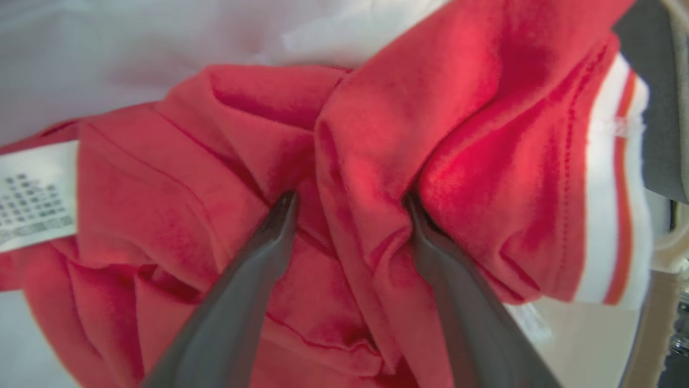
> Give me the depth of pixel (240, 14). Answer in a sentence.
The estimated depth of pixel (240, 14) from the camera is 0.085 meters.
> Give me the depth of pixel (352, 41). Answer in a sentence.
The estimated depth of pixel (352, 41) from the camera is 0.108 meters.
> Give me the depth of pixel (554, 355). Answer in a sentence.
The estimated depth of pixel (554, 355) from the camera is 0.126 meters.
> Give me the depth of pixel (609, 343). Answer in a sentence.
The estimated depth of pixel (609, 343) from the camera is 0.111 meters.
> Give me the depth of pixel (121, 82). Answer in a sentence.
The estimated depth of pixel (121, 82) from the camera is 0.078 meters.
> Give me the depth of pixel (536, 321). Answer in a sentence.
The estimated depth of pixel (536, 321) from the camera is 0.134 meters.
